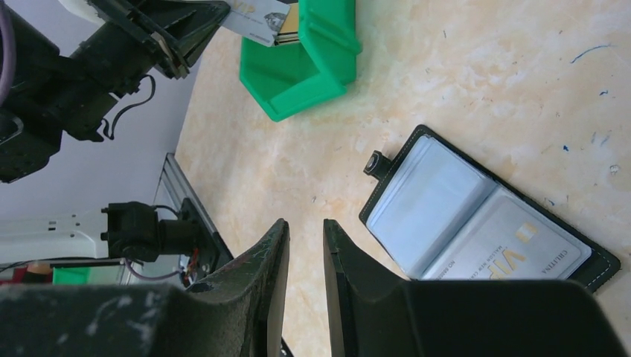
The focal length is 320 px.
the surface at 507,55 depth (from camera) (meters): 0.226
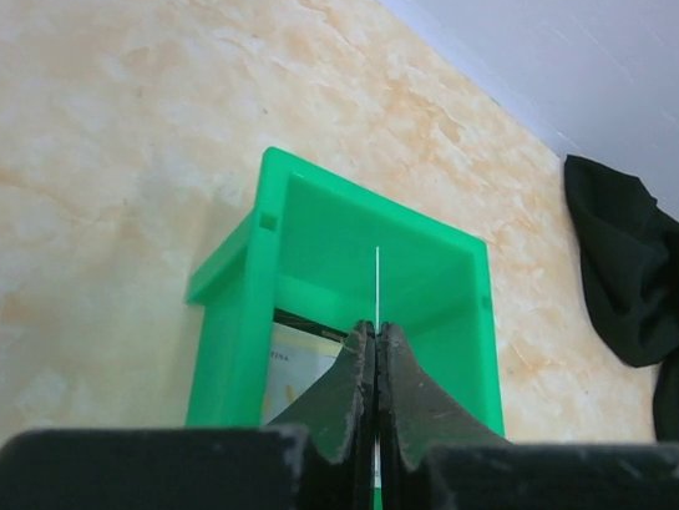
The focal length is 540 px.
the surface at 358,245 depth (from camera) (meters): 0.253
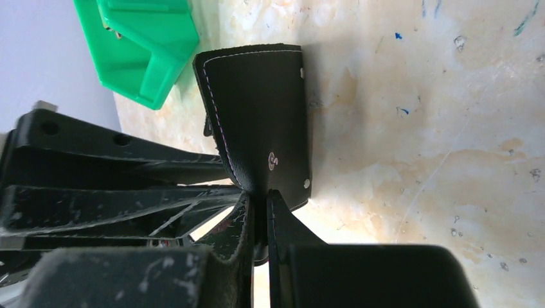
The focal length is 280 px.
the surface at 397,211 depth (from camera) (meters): 0.148
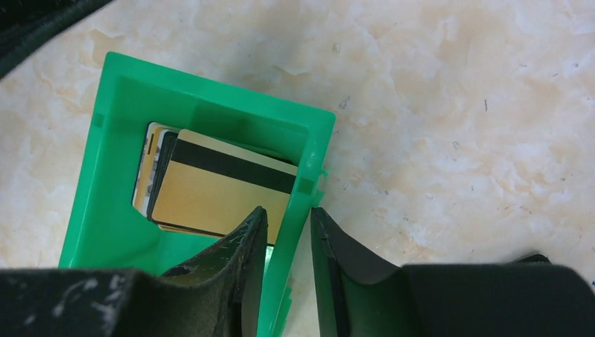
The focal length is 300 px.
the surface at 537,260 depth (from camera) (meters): 0.193
